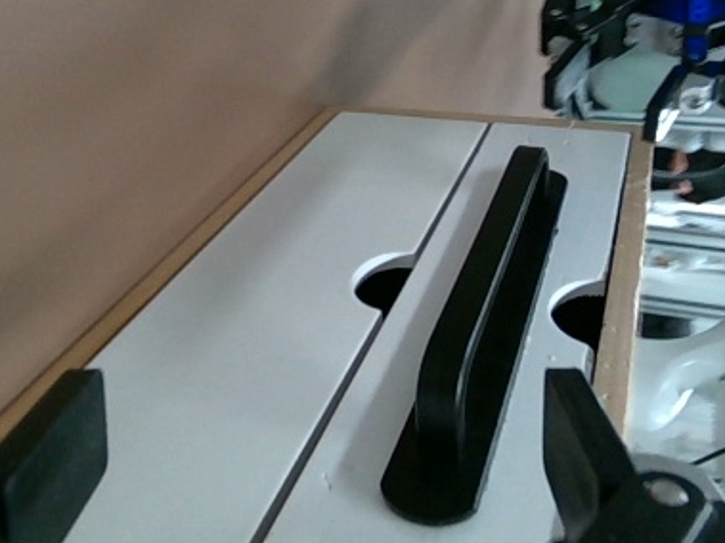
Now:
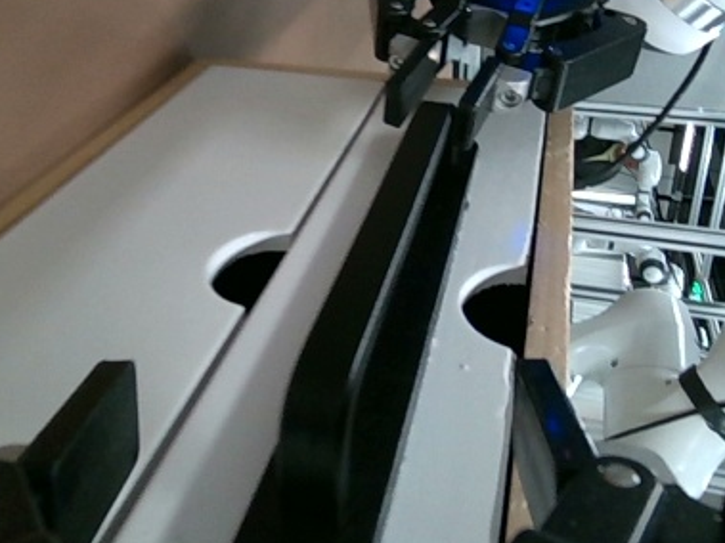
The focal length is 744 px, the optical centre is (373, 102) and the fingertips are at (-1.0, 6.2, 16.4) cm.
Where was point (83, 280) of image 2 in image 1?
[257, 291]
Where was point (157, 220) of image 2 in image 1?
[309, 244]
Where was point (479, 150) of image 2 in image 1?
[568, 183]
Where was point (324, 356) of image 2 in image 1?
[446, 341]
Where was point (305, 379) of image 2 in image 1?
[433, 356]
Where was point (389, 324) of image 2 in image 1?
[492, 323]
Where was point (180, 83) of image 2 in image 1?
[316, 128]
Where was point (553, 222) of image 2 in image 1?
[629, 245]
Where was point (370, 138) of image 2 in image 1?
[476, 174]
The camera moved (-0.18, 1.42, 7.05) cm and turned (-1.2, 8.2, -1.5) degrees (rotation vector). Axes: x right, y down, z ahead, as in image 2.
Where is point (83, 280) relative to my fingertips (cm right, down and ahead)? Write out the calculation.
Match in image 1: (257, 291)
Lens distortion: small
Without the rotation = (257, 291) rotated by (1.2, -8.2, 1.5) degrees = (141, 276)
Shift in x = 141 - 83 = 58 px
Pixels from centre = 141 - 373 = -232 px
Depth = (focal length * move right - pixels from centre * move ahead) / shift = (744 * (-0.18) - (-232) * 7.05) / 58 = (-133.92 - (-1635.6)) / 58 = 1501.68 / 58 = 25.9 cm
Right of the camera = (x - centre x) * depth / focal length = (83 - 373) * 25.9 / 744 = -10.1 cm
Down from the camera = (y - centre y) * depth / focal length = (280 - 102) * 25.9 / 744 = 6.2 cm
Offset = (right, down, depth) - fingertips = (-10.1, 6.2, 25.9) - (-1.0, 6.2, 16.4) = (-9.1, 0.0, 9.5) cm
Between the fingers? no
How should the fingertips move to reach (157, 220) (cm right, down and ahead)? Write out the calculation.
Match in image 1: (309, 244)
Lens distortion: small
Without the rotation = (309, 244) rotated by (1.2, -8.2, 1.5) degrees = (196, 228)
Shift in x = 196 - 157 = 39 px
Pixels from centre = 196 - 373 = -177 px
Depth = (focal length * move right - pixels from centre * move ahead) / shift = (744 * (-0.18) - (-177) * 7.05) / 39 = (-133.92 - (-1247.85)) / 39 = 1113.93 / 39 = 28.6 cm
Right of the camera = (x - centre x) * depth / focal length = (157 - 373) * 28.6 / 744 = -8.3 cm
Down from the camera = (y - centre y) * depth / focal length = (220 - 102) * 28.6 / 744 = 4.5 cm
Offset = (right, down, depth) - fingertips = (-8.3, 4.5, 28.6) - (-1.0, 6.2, 16.4) = (-7.3, -1.7, 12.2) cm
Between the fingers? no
